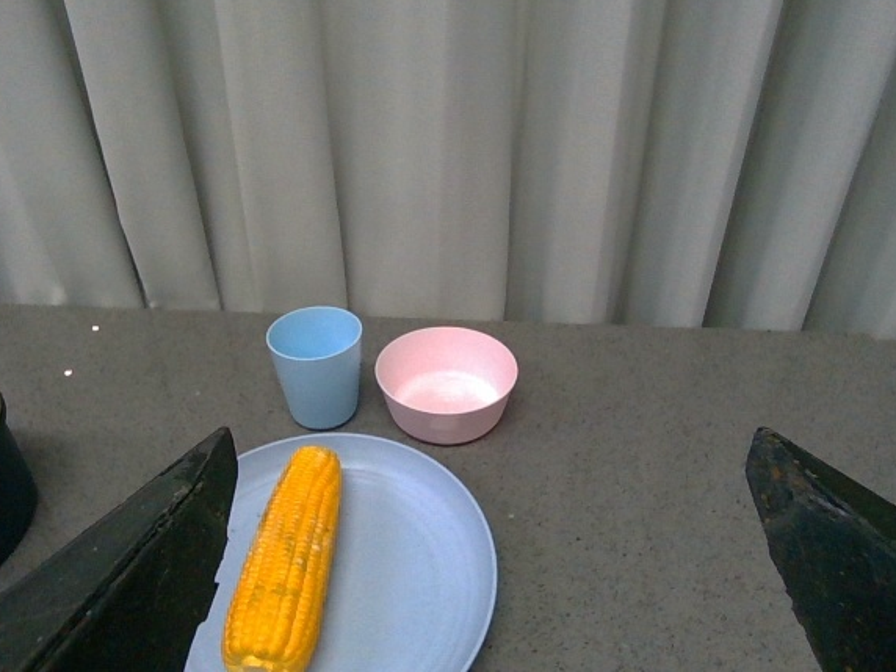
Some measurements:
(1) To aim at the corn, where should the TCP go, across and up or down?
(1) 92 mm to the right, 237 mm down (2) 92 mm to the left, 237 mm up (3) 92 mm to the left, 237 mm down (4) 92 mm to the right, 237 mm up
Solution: 3
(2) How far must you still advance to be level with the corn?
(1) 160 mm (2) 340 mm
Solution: 1
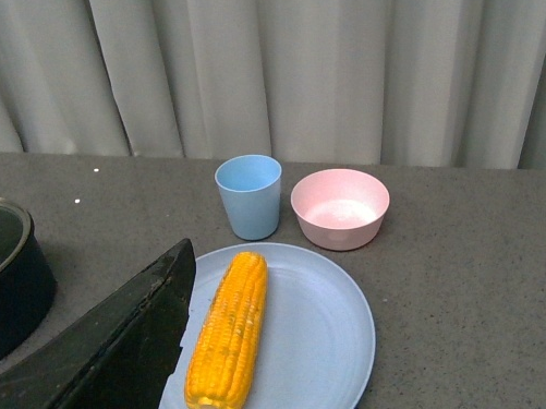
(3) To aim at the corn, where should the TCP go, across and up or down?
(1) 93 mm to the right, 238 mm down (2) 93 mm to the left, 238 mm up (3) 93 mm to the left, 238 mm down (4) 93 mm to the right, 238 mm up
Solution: 3
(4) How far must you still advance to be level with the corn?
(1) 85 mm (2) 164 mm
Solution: 2
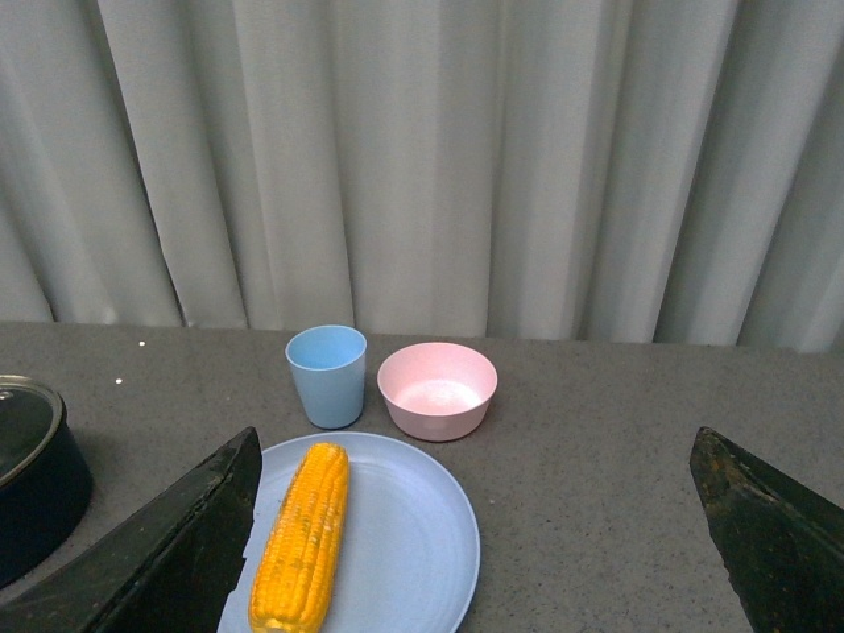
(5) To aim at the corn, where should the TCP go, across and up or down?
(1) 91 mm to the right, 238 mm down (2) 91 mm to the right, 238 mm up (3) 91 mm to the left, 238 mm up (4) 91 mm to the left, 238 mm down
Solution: 4
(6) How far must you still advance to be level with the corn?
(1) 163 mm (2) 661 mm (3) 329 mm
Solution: 1
